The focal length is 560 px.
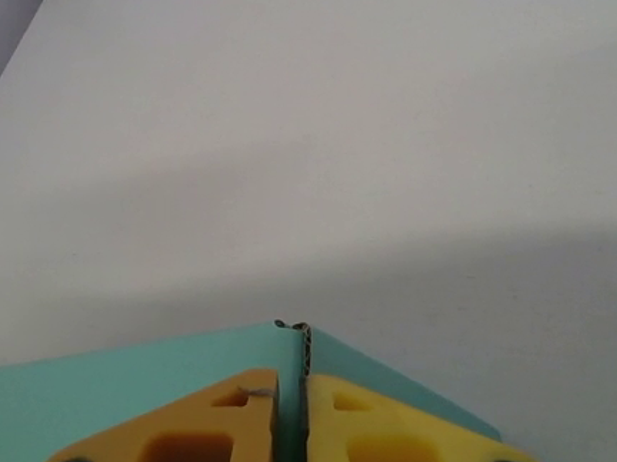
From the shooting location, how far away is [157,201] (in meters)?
0.327

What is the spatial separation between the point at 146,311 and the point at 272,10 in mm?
199

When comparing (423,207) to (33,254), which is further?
(33,254)

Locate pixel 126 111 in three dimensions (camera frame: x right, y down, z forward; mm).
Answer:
(-134, -88, 403)

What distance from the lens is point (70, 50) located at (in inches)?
21.06

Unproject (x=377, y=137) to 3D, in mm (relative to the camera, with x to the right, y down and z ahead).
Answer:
(31, -42, 248)

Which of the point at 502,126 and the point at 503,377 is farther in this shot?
the point at 502,126

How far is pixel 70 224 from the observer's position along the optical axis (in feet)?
1.242

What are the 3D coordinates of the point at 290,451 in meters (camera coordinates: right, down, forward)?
(-0.003, 0.033, 0.085)

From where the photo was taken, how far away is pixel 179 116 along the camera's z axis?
356 millimetres

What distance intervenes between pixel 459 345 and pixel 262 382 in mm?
116

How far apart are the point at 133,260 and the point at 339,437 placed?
0.266 metres

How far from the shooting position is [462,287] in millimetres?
196

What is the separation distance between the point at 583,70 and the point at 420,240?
86 mm

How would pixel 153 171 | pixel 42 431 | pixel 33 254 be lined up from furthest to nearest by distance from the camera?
pixel 33 254
pixel 153 171
pixel 42 431

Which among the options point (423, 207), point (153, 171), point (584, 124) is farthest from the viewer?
point (153, 171)

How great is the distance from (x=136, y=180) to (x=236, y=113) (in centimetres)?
8.4

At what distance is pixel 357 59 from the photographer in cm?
27.9

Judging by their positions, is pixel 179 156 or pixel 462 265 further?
pixel 179 156

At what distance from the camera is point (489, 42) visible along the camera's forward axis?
0.235 m

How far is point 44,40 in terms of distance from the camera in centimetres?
60.1

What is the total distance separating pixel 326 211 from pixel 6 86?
530 millimetres

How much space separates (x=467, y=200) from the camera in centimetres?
20.9
